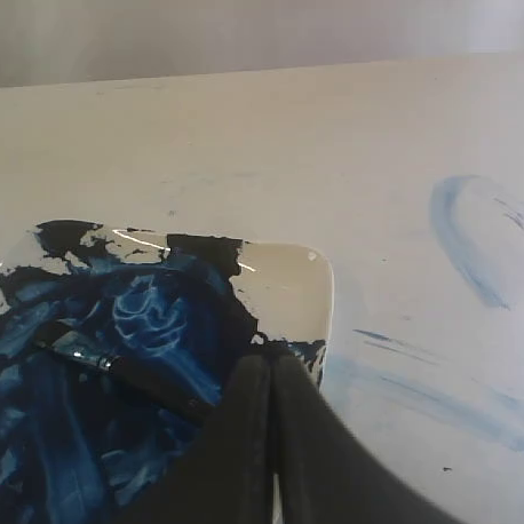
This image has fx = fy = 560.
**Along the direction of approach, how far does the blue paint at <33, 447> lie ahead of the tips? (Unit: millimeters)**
I'd say 138 millimeters.

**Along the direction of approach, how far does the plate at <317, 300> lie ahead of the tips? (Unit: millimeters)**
I'd say 203 millimeters.

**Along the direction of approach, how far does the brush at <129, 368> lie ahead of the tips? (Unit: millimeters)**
I'd say 174 millimeters.

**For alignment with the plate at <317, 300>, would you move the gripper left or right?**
I'm going with right.

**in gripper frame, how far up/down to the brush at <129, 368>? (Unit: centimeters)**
The up/down offset of the brush at <129, 368> from the tool axis, in gripper coordinates, is 9.9 centimeters down.

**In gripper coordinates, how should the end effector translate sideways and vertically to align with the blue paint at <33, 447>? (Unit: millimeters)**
It's 116 millimeters left and 123 millimeters down in the gripper's frame.

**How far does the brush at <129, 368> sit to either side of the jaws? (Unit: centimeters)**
That's 7.3 centimeters left.

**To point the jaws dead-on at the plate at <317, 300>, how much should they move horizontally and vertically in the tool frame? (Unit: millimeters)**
The in-plane displacement from the gripper axis to the plate at <317, 300> amounts to 35 millimeters right and 72 millimeters down.

